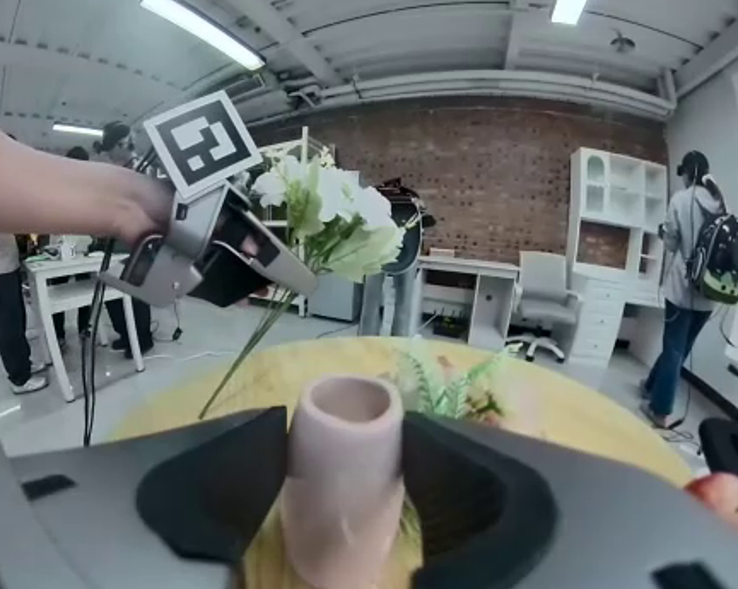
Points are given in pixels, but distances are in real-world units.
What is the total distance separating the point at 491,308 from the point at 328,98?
2.817 meters

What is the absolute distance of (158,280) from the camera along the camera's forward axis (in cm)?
15.6

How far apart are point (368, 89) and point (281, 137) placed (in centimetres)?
141.7

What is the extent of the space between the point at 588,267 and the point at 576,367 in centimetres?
96.6

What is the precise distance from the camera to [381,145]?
8.601 ft

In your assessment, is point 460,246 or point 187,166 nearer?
point 187,166

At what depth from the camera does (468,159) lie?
7.779ft

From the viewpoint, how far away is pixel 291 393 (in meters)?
0.303

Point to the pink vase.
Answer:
(344, 461)

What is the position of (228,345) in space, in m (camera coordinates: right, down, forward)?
(-1.130, 0.420, 1.895)

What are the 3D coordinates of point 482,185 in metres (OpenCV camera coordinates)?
(1.149, -1.087, 2.379)

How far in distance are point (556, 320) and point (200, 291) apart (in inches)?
89.78

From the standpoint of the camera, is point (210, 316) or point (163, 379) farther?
point (210, 316)

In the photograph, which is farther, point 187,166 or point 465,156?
point 465,156

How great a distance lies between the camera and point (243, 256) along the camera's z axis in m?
0.193

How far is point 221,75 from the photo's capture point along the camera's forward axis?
81.95 inches

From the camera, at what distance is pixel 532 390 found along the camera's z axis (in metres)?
0.327

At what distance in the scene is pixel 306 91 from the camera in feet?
7.642
